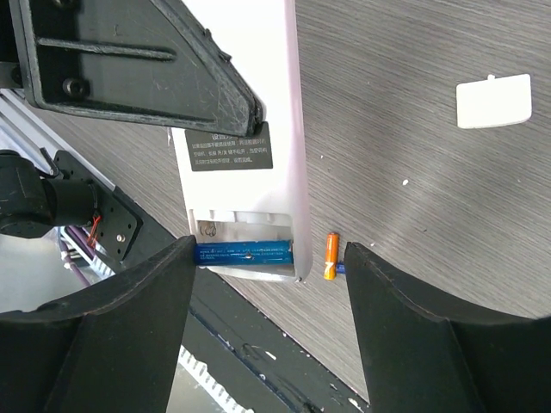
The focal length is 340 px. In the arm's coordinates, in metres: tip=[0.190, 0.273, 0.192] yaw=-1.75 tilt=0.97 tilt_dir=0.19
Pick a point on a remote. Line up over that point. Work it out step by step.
Remote: at (257, 185)
Going straight down, the gripper lands at: (270, 246)
Offset right in the image ≈ 0.007 m (measured parallel to the ground, though from here the point appears left of the landing spot)
Offset up in the image ≈ 0.026 m
Image right, in the arm's axes = (cos(yaw), sin(yaw)) = (cos(-1.75), sin(-1.75)) = (-0.178, -0.984)
Image up, in the arm's axes = (-sin(yaw), cos(yaw)) = (0.984, -0.178)
Move = offset right · image right + offset up · image up = 0.007 · (-0.178, -0.984) + 0.026 · (0.984, -0.178) = (0.024, -0.012) m
Goal = tip + move = (0.190, 0.273) + (0.024, -0.012) = (0.214, 0.261) m
Distance to move = √(0.024² + (-0.012)²) = 0.027 m
Lined up to begin with (within 0.02 m)? 0.027 ≥ 0.02, so no
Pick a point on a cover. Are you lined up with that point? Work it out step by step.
Cover: at (492, 100)
Going straight down, the gripper lands at: (270, 246)
Offset right in the image ≈ 0.100 m
Offset up in the image ≈ 0.103 m
Image right, in the arm's axes = (cos(yaw), sin(yaw)) = (cos(-1.75), sin(-1.75)) = (-0.178, -0.984)
Image up, in the arm's axes = (-sin(yaw), cos(yaw)) = (0.984, -0.178)
Move = offset right · image right + offset up · image up = 0.100 · (-0.178, -0.984) + 0.103 · (0.984, -0.178) = (0.084, -0.117) m
Goal = tip + move = (0.190, 0.273) + (0.084, -0.117) = (0.274, 0.156) m
Distance to move = √(0.084² + (-0.117)²) = 0.144 m
Lined up (within 0.02 m)? 0.144 ≥ 0.02, so no
